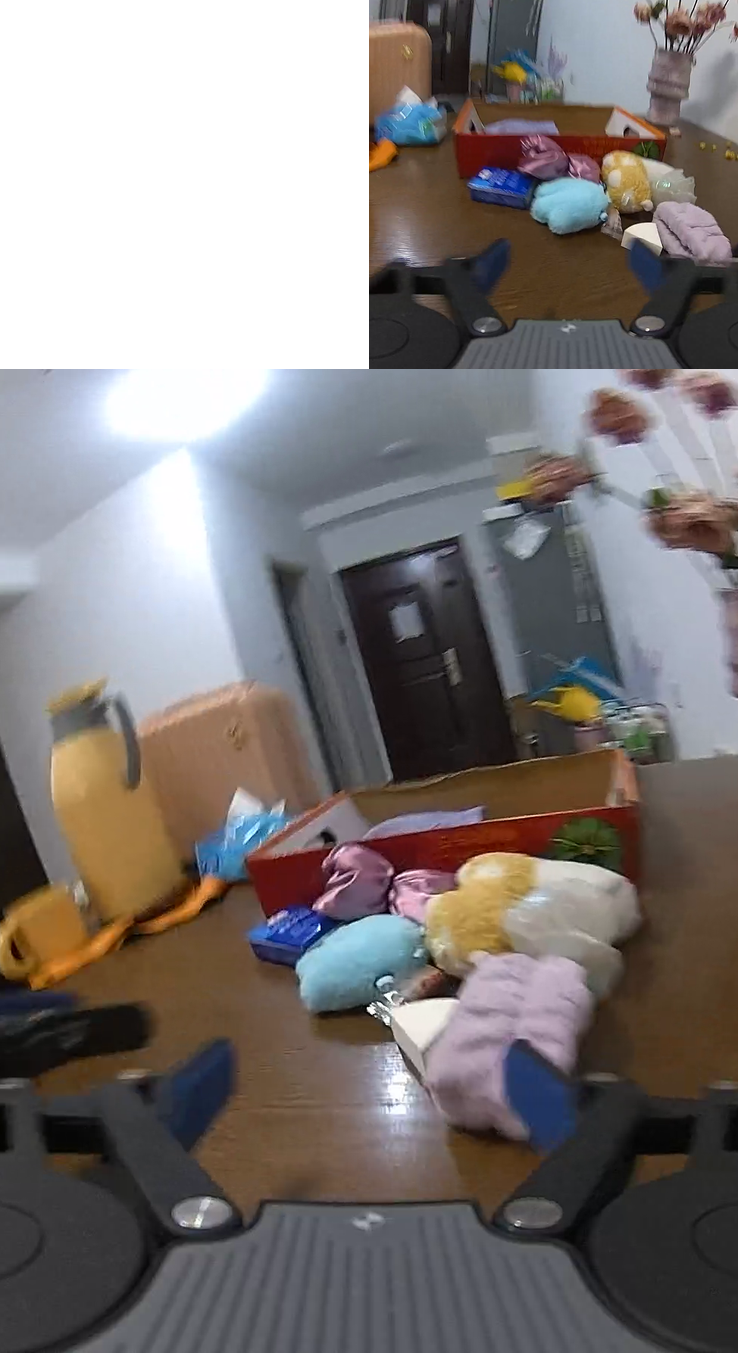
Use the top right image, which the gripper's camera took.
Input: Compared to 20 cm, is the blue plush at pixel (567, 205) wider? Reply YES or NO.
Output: NO
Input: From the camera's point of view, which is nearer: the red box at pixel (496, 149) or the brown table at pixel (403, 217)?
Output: the brown table
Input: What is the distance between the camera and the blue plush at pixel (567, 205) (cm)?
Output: 29.1 cm
